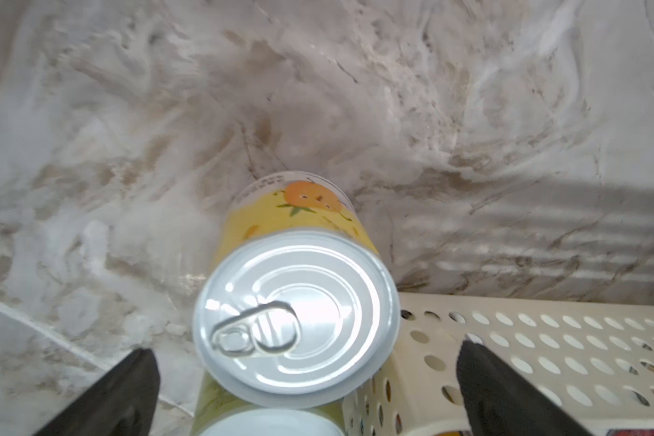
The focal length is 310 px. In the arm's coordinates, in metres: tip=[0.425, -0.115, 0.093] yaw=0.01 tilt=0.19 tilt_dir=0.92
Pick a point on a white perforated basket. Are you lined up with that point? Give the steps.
White perforated basket: pixel (634, 366)
Going straight down, the gripper lands at: (301, 316)
Gap right in the image ≈ 0.163 m
Gap up in the image ≈ -0.048 m
Image right, in the arm's axes = (cos(yaw), sin(yaw)) = (cos(0.01), sin(0.01)) = (1.000, 0.010)
Image up, in the arm's axes = (-sin(yaw), cos(yaw)) = (-0.010, 1.000)
Move = gap right × image right + gap up × image up = 0.163 × (1.000, 0.010) + (-0.048) × (-0.010, 1.000) = (0.163, -0.046) m
New position = tip + move = (0.425, -0.115) + (0.163, -0.046) = (0.588, -0.161) m
Length of the move = √(0.163² + (-0.046)²) = 0.169 m
Lined up (within 0.02 m)? 0.169 ≥ 0.02, so no
